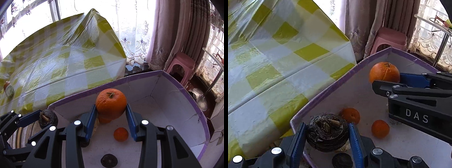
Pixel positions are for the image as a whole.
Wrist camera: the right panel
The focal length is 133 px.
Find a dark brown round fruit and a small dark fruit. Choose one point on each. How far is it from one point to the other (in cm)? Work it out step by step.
Dark brown round fruit: at (327, 132), depth ≈ 11.2 cm
Small dark fruit: at (342, 163), depth ≈ 20.0 cm
Gap across the image ≈ 8.5 cm
Depth gap = 20.0 − 11.2 = 8.8 cm
Straight-line distance = √(gap across the image² + depth gap²) = √(8.5² + 8.8²) = 12.2 cm
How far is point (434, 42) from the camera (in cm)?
120.0
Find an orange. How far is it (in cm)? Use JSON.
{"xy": [384, 72], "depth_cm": 15.8}
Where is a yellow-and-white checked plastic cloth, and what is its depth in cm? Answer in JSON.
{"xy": [241, 71], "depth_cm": 22.9}
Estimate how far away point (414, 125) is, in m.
0.08
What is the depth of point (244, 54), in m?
0.27
